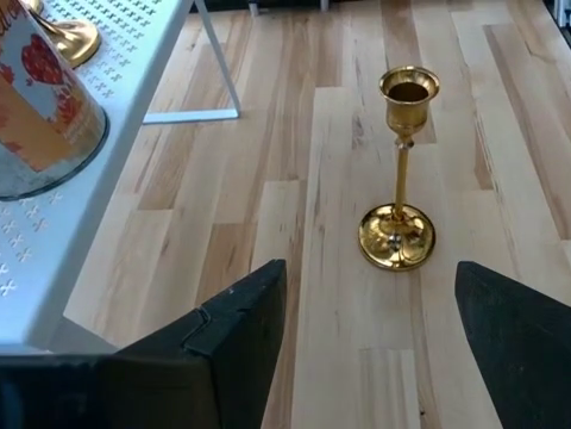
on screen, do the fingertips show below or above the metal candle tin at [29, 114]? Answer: below
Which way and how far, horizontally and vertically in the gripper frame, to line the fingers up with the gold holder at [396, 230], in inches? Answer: 1.6in right / 2.6in down
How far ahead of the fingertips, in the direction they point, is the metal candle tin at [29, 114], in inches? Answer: 3.2in
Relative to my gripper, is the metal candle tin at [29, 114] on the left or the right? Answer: left
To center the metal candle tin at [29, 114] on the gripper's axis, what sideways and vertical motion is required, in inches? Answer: 5.9in left / 1.6in up
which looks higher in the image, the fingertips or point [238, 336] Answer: the fingertips
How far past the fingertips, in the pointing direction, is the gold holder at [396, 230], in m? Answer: 0.206m
